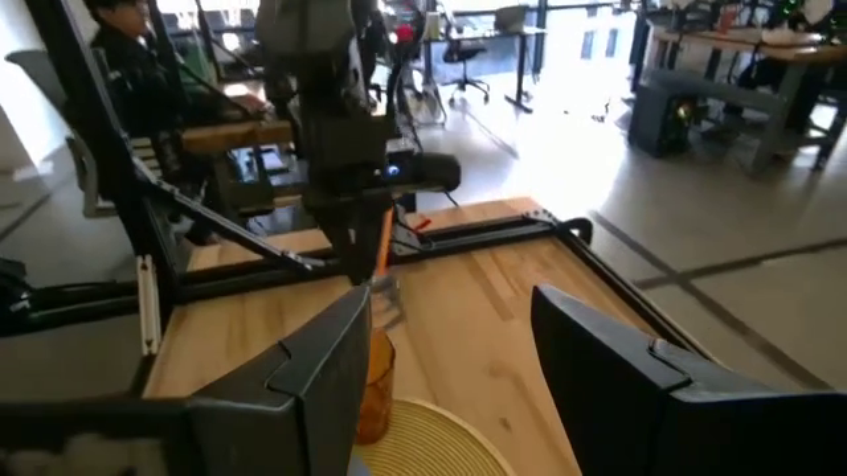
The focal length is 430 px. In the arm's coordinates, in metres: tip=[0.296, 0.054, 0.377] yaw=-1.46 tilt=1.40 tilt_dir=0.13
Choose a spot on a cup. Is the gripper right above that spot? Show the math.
Cup: pixel (375, 410)
Spot straight below the gripper: below the image
Error right in the image ≈ -0.091 m
Error up in the image ≈ 0.219 m
Image right, in the arm's axes = (cos(yaw), sin(yaw)) = (cos(-1.46), sin(-1.46)) = (0.111, -0.994)
Image up, in the arm's axes = (-sin(yaw), cos(yaw)) = (0.994, 0.111)
Move = error right × image right + error up × image up = -0.091 × (0.111, -0.994) + 0.219 × (0.994, 0.111) = (0.208, 0.115) m
Goal = tip + move = (0.296, 0.054) + (0.208, 0.115) = (0.504, 0.169) m
Distance to move = √(0.208² + 0.115²) = 0.238 m
Lined up (within 0.02 m)? 0.238 ≥ 0.02, so no
